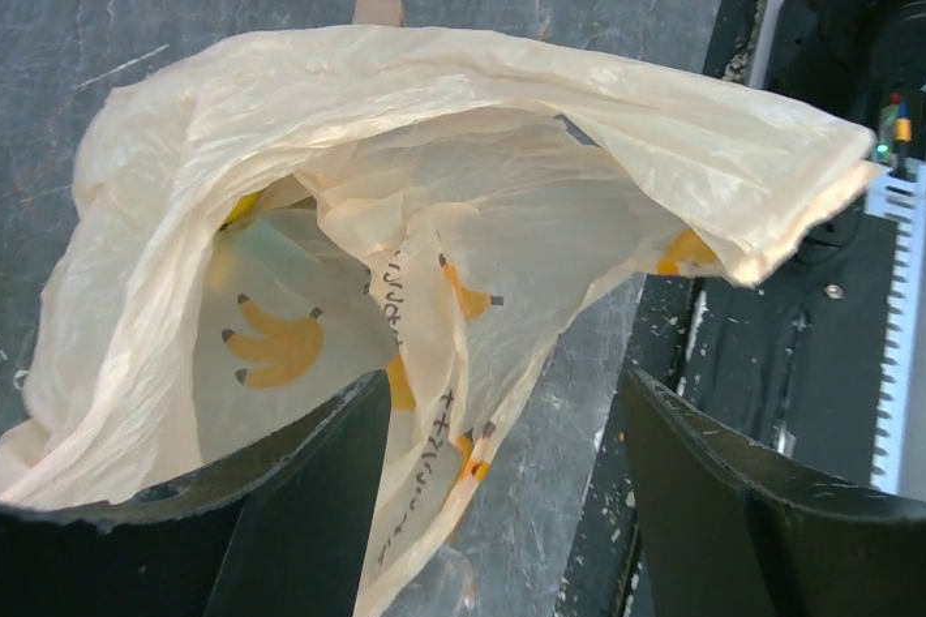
Is the bag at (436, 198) on the gripper's right or left side?
left
Does the banana at (286, 348) appear on the left or right relative to the tool tip?
left
remaining gripper advance to the bag?
13.5 centimetres
How far in the gripper's pointing direction does the banana at (286, 348) lie beyond the fingertips?
11.3 centimetres
